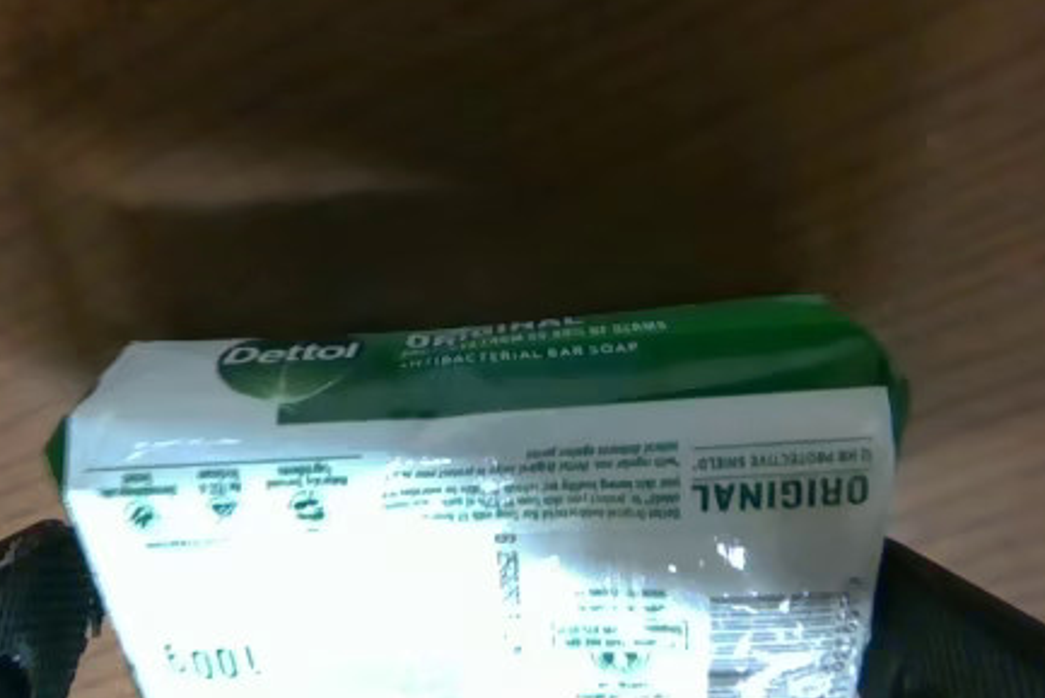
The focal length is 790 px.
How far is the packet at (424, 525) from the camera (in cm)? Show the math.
True size ≈ 8.3 cm
Endpoints: (79, 530), (885, 519)
Apparent size = √((885 − 79)² + (530 − 519)²) = 806 px
Distance from the camera = focal length × true size / apparent size = 790 × 8.3 / 806 = 8.1 cm
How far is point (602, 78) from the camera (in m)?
0.090
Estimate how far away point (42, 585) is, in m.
0.087
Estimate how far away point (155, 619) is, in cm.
8.7
